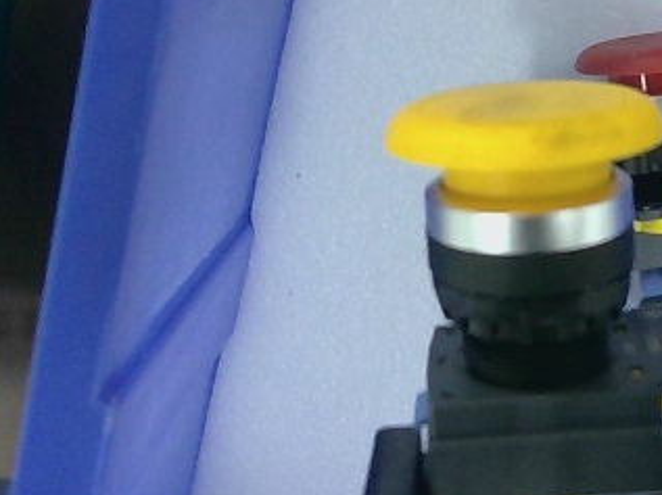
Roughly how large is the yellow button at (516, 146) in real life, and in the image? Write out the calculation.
Real span ≈ 4.1 cm
Edges: (387, 146), (652, 146)
Span in pixels = 652 - 387 = 265 px
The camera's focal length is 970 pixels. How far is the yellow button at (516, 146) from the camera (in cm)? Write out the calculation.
Depth = focal length × real span / span in pixels = 970 × 4.1 / 265 = 15.0 cm
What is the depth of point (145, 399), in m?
0.19
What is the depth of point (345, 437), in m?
0.27
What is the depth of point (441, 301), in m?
0.15
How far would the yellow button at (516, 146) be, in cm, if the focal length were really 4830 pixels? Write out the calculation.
Depth = focal length × real span / span in pixels = 4830 × 4.1 / 265 = 74.7 cm
